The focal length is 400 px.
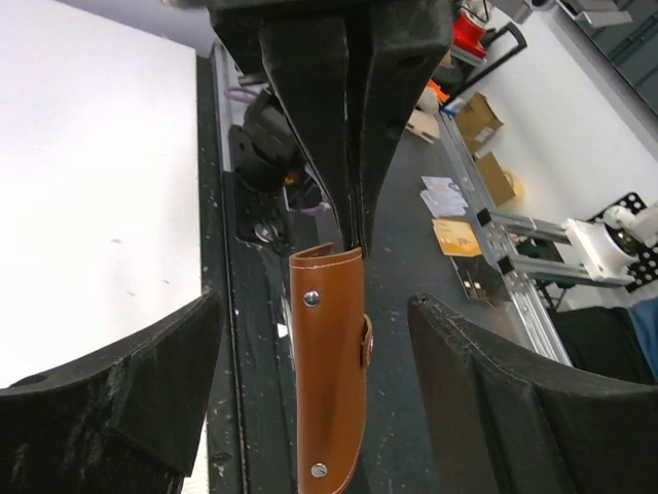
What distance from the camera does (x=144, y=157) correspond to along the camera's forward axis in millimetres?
491

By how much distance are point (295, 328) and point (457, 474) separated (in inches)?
3.19

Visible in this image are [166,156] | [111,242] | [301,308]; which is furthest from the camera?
[166,156]

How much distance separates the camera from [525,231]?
0.852 meters

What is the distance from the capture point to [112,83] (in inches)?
20.78

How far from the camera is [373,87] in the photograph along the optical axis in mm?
116

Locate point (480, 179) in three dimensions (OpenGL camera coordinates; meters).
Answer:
(0.334, 0.162, -0.899)

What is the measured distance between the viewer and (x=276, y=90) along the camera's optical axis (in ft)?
0.366

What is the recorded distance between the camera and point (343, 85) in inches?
4.44

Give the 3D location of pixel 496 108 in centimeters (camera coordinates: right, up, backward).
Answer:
(113.9, 99.3, -277.1)

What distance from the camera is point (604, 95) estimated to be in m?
2.135

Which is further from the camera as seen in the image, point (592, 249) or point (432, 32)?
point (592, 249)

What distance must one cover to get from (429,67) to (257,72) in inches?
2.36

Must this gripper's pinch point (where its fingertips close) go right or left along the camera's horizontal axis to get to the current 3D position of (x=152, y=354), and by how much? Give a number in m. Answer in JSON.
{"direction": "left", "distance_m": 0.036}

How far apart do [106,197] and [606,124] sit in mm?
2480

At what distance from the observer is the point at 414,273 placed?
62.1cm

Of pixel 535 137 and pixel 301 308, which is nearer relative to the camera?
pixel 301 308

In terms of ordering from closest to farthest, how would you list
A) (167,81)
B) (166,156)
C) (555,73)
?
1. (166,156)
2. (167,81)
3. (555,73)

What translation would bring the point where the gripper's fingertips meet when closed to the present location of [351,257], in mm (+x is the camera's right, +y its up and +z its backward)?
(14, 16, -18)

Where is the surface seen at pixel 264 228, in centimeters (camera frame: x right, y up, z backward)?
(-8.6, 3.0, -52.0)

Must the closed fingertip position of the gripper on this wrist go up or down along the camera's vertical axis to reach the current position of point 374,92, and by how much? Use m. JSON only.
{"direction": "up", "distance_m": 0.066}

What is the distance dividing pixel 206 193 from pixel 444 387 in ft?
1.504

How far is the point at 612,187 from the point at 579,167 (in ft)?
0.740

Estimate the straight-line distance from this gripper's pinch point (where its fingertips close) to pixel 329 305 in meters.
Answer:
0.011

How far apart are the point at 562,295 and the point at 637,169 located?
0.722m

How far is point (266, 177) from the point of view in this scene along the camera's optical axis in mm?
519

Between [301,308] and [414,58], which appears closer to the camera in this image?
[414,58]
